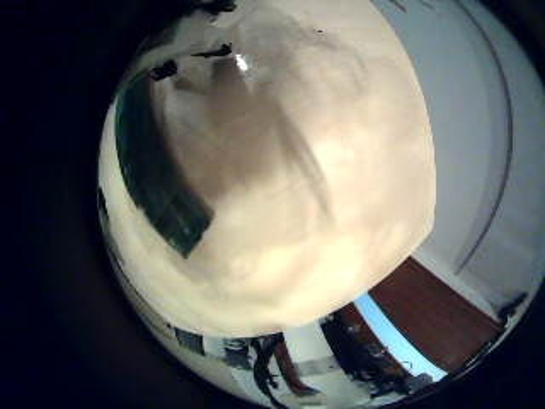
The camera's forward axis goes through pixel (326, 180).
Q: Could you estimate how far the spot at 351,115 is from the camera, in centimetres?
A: 8.4cm
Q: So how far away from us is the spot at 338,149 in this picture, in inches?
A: 3.4in
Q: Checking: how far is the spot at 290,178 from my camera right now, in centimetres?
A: 8.0cm
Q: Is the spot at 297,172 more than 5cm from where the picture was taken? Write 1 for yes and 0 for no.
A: 1
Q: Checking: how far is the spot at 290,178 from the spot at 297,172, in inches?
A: 0.2in
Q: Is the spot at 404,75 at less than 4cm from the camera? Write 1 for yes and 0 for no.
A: 0
